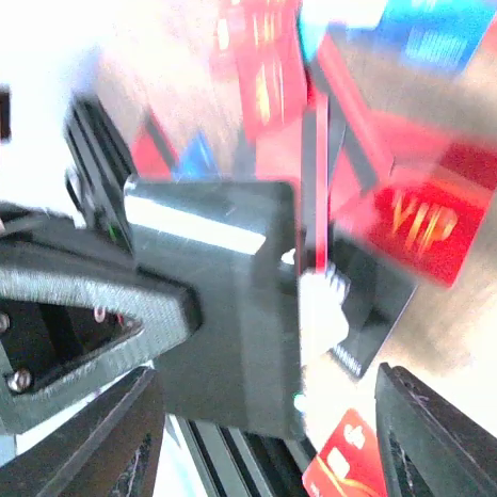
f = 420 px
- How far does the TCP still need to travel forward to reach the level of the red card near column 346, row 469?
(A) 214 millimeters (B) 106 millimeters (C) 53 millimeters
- (C)
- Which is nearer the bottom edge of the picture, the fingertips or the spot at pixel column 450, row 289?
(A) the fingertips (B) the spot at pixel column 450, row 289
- (A)
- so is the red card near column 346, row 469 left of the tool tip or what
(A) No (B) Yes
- (A)
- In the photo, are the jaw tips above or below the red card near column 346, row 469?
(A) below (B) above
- (B)
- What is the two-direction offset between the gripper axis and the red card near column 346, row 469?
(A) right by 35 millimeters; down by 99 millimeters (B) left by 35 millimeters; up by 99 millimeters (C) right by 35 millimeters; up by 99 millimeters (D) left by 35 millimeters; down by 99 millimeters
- (A)
